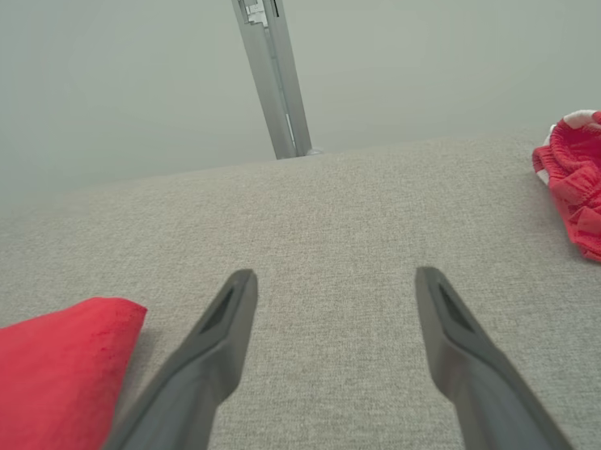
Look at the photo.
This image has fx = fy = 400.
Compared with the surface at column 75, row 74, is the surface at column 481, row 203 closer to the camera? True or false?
True.
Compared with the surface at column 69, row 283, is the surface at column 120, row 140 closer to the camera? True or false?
False.
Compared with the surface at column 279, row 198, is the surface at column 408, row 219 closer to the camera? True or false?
True.
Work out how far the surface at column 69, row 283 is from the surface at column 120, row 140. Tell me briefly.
Looks like 55.8 cm.
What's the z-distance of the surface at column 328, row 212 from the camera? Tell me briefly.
Approximately 31.2 cm.
